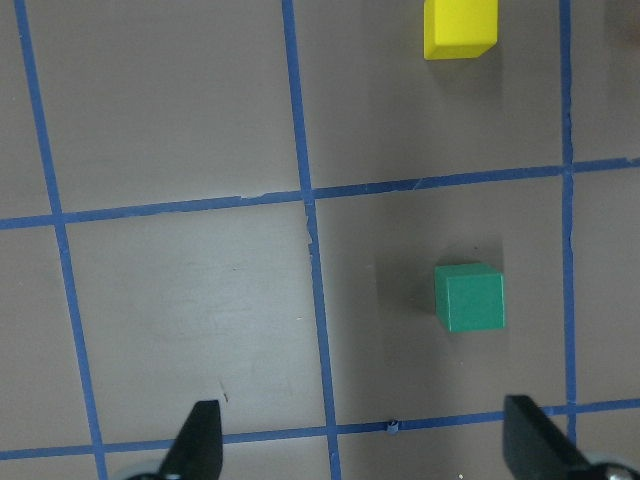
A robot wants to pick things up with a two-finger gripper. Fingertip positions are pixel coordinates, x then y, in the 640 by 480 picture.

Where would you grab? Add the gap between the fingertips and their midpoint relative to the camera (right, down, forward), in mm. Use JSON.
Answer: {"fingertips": [[452, 336], [486, 250]], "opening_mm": 86, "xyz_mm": [134, 48, 426]}

